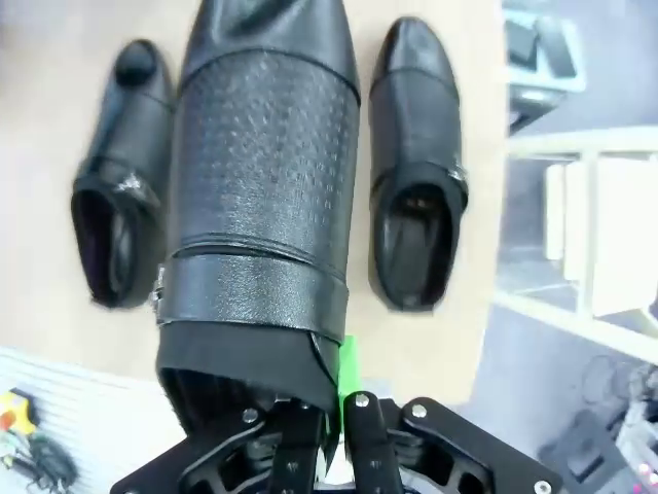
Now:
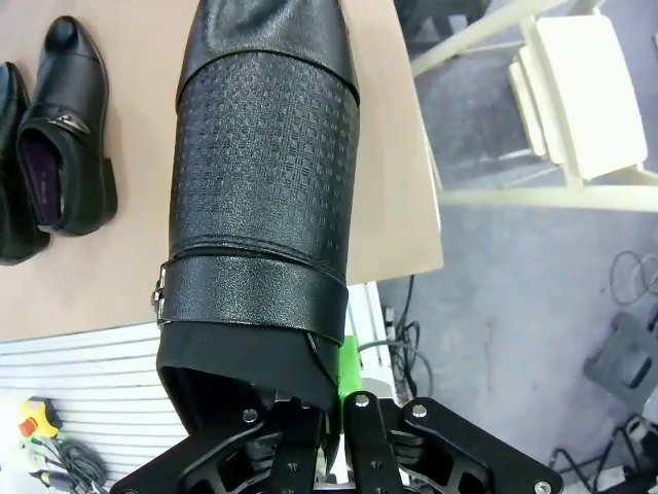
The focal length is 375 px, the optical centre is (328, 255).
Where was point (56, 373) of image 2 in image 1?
[45, 377]
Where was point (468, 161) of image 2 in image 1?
hidden
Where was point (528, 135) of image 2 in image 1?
[546, 237]
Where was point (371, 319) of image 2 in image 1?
hidden
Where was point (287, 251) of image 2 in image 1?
moved
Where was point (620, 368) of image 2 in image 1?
[571, 461]
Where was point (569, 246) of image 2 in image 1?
[553, 342]
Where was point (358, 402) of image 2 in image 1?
on the gripper
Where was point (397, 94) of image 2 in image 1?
[476, 250]
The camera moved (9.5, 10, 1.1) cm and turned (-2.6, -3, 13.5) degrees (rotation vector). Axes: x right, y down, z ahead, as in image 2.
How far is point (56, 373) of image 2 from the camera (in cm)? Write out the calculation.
Same point in image 1: (45, 377)
Lens distortion: too large to triangulate
Depth by eye: about 61.5 cm
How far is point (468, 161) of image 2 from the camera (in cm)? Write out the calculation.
Same point in image 1: hidden, so can't triangulate
Depth by eye: about 119.8 cm
